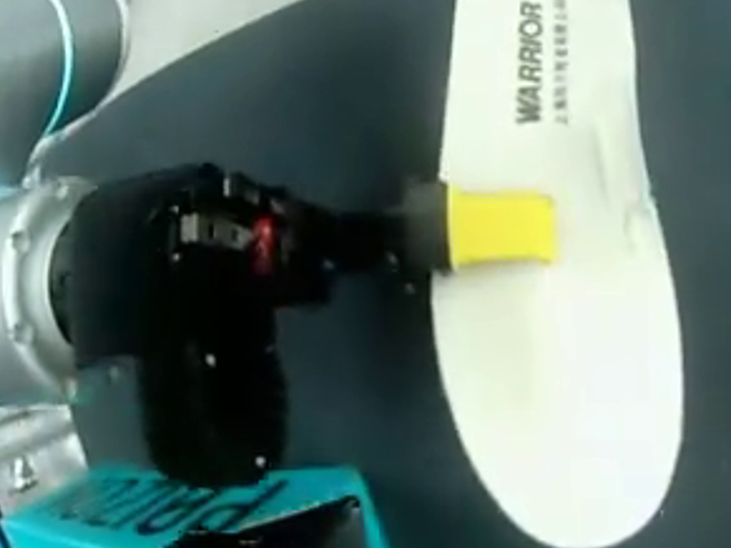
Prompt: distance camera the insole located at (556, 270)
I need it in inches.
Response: 6.6 inches

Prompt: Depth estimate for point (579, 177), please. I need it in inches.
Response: 6.6 inches

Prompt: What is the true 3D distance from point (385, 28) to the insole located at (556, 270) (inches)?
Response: 10.7 inches

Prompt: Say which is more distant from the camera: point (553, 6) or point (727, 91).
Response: point (727, 91)

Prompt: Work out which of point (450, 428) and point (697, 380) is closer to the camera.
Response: point (697, 380)

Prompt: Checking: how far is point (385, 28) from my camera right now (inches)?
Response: 14.3 inches

